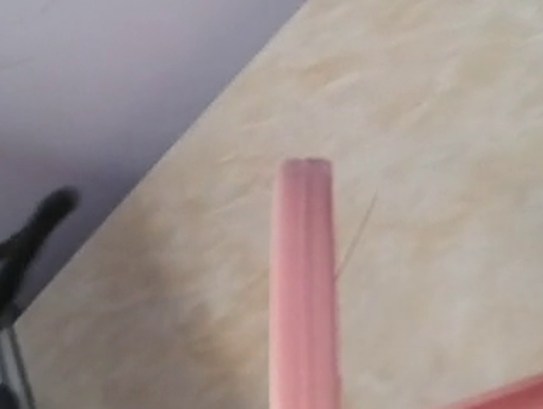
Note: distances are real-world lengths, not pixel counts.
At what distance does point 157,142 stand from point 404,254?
0.329 meters

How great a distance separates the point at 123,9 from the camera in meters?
0.652

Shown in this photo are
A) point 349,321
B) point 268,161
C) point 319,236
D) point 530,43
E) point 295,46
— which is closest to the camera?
point 319,236

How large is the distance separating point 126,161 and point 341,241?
28.7 cm

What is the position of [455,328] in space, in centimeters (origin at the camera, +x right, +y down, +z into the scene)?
(8.2, 5.5, 37.9)

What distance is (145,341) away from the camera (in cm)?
53.4

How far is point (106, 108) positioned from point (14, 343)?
7.75 inches

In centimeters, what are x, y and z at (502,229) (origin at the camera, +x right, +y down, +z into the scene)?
(10.8, 1.1, 39.5)

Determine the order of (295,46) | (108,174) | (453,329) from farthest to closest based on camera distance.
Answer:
(108,174)
(295,46)
(453,329)

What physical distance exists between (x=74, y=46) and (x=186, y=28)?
9.0cm

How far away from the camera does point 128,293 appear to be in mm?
580

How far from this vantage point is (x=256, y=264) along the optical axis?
505 mm

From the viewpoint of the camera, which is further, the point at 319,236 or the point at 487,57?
the point at 487,57

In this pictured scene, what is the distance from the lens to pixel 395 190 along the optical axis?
0.462 metres

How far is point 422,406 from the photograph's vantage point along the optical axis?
366 millimetres

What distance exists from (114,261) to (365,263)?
23.8cm

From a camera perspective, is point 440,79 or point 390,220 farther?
point 440,79

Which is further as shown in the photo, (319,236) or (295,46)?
(295,46)

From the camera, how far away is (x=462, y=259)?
0.401 m

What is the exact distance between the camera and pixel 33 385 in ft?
1.953

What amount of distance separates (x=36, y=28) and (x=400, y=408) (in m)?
0.412

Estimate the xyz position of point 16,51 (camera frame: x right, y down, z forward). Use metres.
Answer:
(-0.191, -0.114, 0.633)

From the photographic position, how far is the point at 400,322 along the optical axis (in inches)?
15.89
